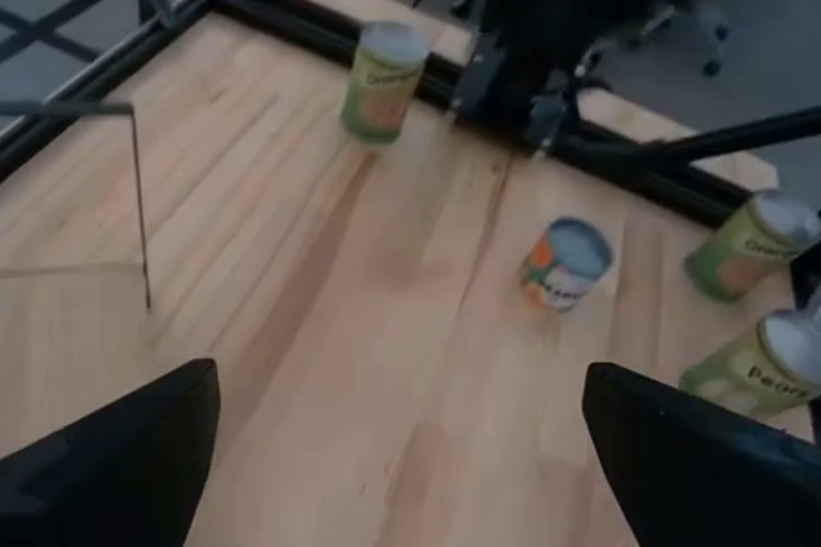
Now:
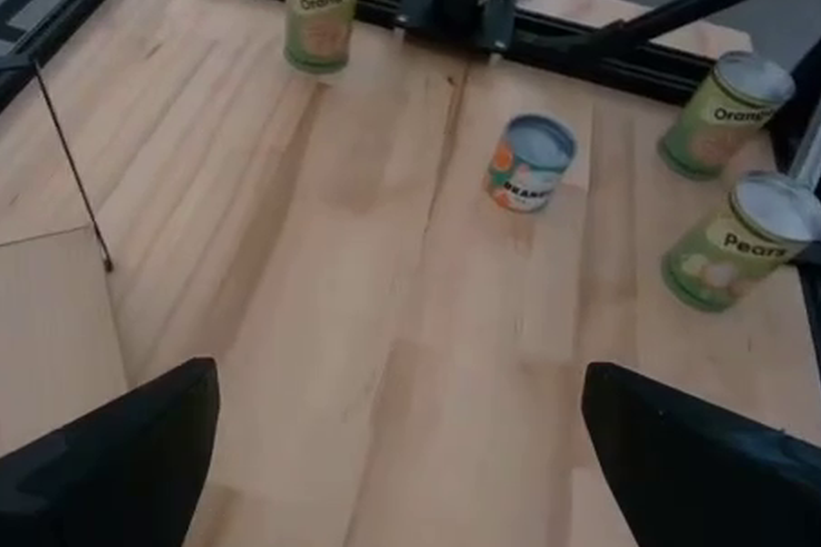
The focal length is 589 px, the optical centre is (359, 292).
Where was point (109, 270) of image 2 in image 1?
[148, 308]
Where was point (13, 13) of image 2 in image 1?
[64, 22]
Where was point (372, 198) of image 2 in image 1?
[410, 273]
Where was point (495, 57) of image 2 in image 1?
[540, 153]
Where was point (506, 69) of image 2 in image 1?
[548, 166]
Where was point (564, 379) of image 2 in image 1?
[579, 484]
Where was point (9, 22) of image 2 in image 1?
[59, 30]
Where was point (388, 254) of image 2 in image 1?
[420, 332]
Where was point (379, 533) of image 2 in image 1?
out of view
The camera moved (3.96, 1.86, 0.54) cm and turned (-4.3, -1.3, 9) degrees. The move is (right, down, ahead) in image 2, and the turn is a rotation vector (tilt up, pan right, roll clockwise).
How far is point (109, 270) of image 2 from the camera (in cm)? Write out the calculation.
In image 1: (148, 308)
Lens distortion: small
Without the rotation = (148, 308) rotated by (4.3, 1.3, -9) degrees = (165, 295)
Parallax in x = 165 - 109 = 56 px
Pixels from centre = 165 - 359 = -194 px
Depth = (focal length * move right - pixels from centre * move ahead) / parallax = (589 * 3.96 - (-194) * 0.54) / 56 = (2332.44 - (-104.76)) / 56 = 2437.2 / 56 = 43.5 cm
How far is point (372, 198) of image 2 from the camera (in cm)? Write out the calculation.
In image 1: (410, 273)
Lens distortion: small
Without the rotation = (410, 273) rotated by (4.3, 1.3, -9) degrees = (417, 220)
Parallax in x = 417 - 372 = 45 px
Pixels from centre = 417 - 359 = 58 px
Depth = (focal length * move right - pixels from centre * move ahead) / parallax = (589 * 3.96 - 58 * 0.54) / 45 = (2332.44 - 31.32) / 45 = 2301.12 / 45 = 51.1 cm
